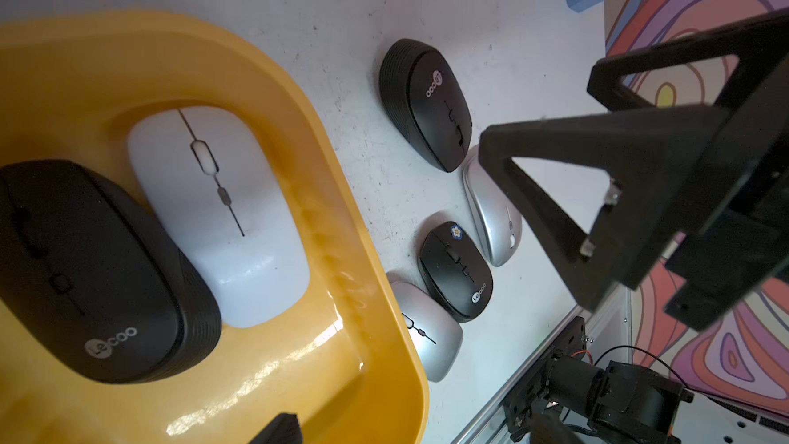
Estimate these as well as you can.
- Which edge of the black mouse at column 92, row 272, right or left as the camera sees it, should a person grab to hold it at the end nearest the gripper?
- Right
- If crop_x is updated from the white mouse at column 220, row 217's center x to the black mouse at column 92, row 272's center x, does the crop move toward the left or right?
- Left
